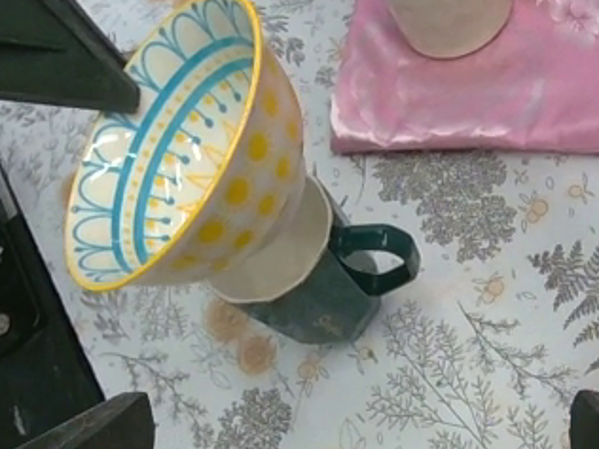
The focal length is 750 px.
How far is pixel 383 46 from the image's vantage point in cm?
57.0

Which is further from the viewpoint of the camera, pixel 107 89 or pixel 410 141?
pixel 410 141

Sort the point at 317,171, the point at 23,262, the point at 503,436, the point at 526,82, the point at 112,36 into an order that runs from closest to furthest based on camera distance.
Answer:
1. the point at 503,436
2. the point at 526,82
3. the point at 317,171
4. the point at 23,262
5. the point at 112,36

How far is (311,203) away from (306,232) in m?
0.017

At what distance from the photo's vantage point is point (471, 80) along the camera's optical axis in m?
0.520

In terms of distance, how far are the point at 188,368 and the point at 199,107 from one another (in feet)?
0.839

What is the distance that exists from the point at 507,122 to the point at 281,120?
0.881ft

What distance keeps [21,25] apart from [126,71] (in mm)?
43

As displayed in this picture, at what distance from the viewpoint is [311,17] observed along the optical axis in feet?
2.083

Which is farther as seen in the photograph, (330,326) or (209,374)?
(209,374)

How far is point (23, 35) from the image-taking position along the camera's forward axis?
12.71 inches

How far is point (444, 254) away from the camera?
0.482 meters

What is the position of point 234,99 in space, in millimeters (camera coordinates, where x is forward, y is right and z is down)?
(324, -27, -52)

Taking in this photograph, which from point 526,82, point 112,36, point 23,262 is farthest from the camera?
point 112,36

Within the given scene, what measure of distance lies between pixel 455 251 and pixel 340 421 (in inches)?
5.23

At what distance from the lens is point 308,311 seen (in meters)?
0.412

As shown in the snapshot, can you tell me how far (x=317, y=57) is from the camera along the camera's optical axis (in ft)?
2.005

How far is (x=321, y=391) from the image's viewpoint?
0.478m

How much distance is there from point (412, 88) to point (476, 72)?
0.047m

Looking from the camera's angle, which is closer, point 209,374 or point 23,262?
point 209,374

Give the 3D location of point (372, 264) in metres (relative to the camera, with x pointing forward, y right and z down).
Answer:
(0.456, 0.045, 0.025)

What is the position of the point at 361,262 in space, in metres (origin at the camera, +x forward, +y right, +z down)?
(0.438, 0.037, 0.023)

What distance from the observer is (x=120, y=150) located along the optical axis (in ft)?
1.093
